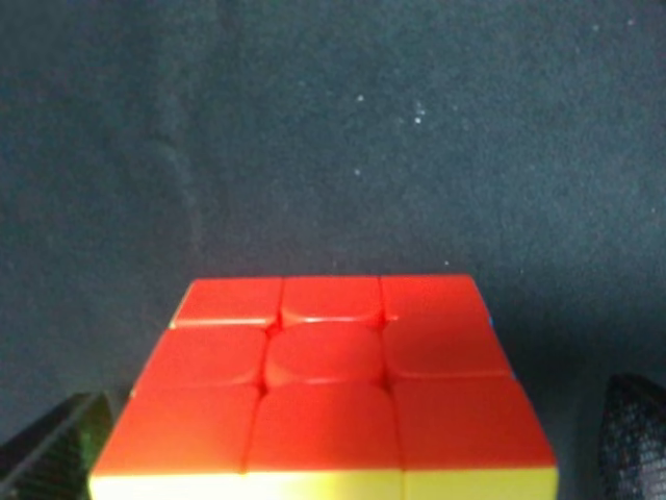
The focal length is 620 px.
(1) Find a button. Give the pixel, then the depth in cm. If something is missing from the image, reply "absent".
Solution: absent
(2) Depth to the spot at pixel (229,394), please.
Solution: Approximately 9.1 centimeters
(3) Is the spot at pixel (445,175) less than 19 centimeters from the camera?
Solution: Yes
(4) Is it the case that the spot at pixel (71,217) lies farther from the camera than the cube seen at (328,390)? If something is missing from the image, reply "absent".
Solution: Yes
